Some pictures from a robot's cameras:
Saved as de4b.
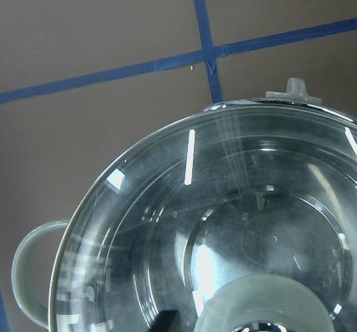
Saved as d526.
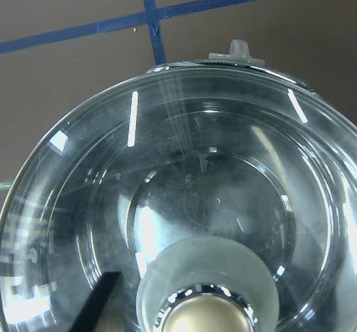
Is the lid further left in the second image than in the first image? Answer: yes
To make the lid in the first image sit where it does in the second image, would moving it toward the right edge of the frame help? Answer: no
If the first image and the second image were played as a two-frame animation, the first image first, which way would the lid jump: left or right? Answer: left
